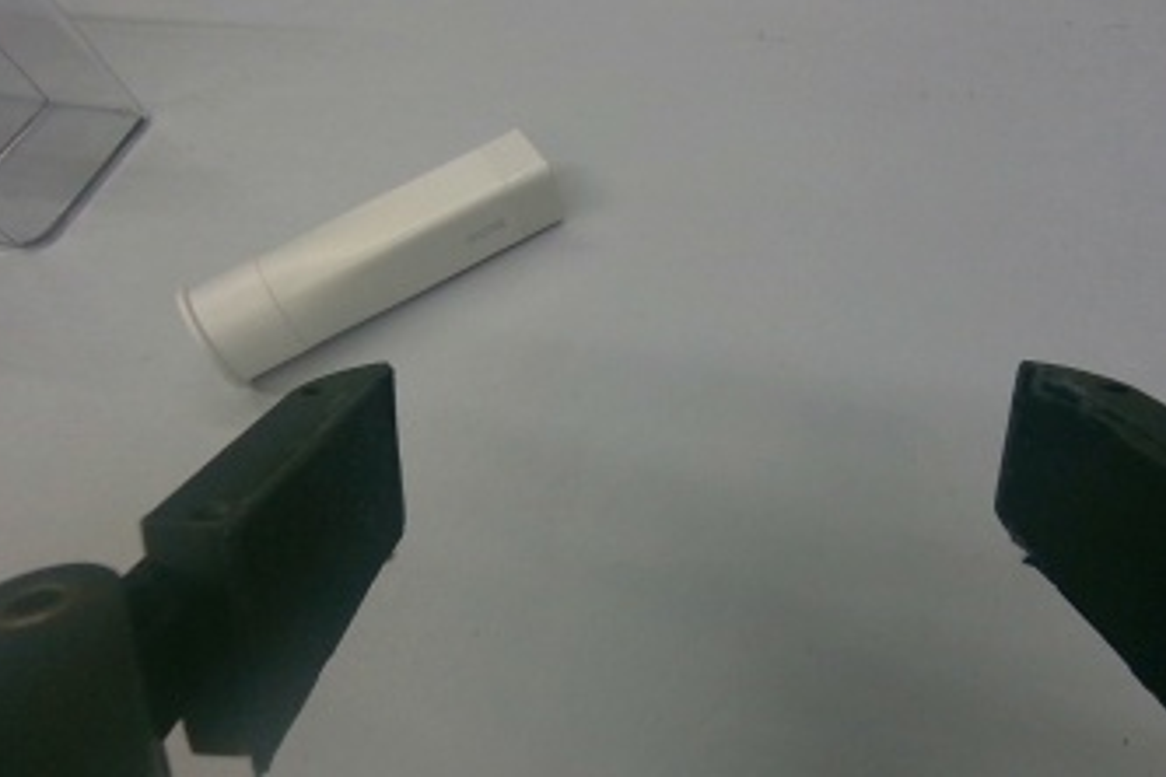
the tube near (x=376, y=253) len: 0.085 meters
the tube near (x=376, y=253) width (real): 0.023 meters
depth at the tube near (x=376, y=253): 0.172 meters
